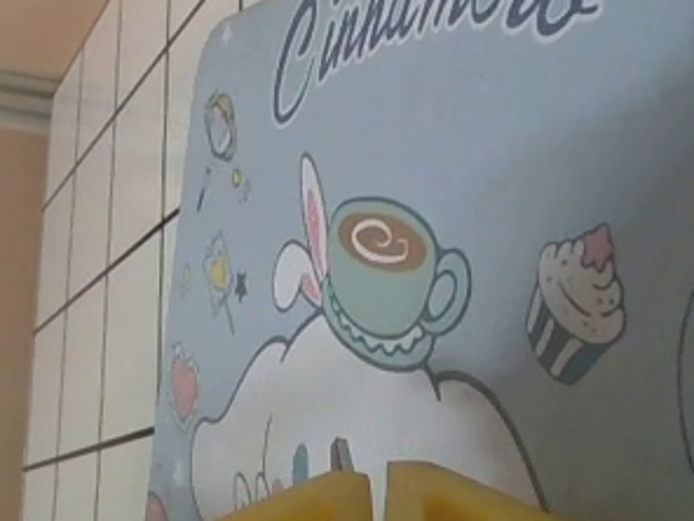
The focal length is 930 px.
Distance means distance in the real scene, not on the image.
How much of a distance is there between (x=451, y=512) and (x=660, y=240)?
0.032 meters

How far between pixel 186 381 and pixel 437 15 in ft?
0.303

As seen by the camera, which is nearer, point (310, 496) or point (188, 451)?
point (310, 496)

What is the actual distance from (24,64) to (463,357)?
0.764 m

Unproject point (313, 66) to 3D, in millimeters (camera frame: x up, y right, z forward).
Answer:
(33, -6, 154)

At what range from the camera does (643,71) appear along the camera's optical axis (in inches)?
3.58

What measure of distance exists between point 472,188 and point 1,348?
733mm

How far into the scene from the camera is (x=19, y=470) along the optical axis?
0.757m

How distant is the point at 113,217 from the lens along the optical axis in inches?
21.77

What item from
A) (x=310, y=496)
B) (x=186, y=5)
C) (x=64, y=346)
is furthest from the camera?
(x=64, y=346)

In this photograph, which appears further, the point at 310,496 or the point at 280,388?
the point at 280,388

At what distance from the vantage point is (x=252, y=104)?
0.567 feet

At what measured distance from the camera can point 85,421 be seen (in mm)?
554

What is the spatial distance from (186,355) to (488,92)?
0.311 ft

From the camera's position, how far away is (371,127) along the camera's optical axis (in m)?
0.135

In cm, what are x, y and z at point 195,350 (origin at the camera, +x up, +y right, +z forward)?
(-1.7, -2.9, 18.0)

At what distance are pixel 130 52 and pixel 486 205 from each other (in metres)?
0.492

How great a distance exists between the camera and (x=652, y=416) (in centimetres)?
8.7

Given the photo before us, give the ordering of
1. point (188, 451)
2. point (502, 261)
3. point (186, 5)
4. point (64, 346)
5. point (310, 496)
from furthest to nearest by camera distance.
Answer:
point (64, 346), point (186, 5), point (188, 451), point (502, 261), point (310, 496)

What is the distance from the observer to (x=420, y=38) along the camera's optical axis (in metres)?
0.127

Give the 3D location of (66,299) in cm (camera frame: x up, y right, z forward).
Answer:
(-2.5, -19.0, 63.3)

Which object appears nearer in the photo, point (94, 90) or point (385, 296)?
point (385, 296)

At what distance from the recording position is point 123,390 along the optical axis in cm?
49.3
